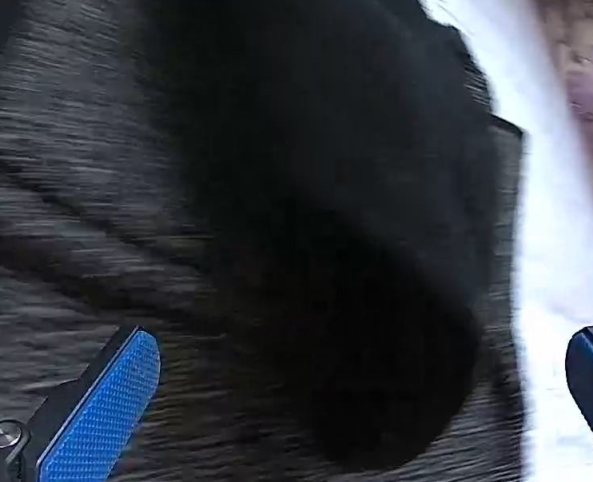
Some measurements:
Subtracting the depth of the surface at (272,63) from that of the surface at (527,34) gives thirty-six centimetres.
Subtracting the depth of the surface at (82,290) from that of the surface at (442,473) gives nine centimetres.
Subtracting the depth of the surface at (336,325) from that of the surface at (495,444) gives six centimetres.
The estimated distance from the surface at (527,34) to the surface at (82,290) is sixty centimetres.
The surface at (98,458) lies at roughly eight centimetres from the camera.
